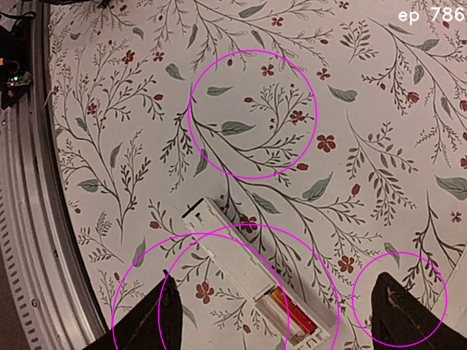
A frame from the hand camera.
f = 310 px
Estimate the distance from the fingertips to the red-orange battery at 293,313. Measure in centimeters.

13.8 cm

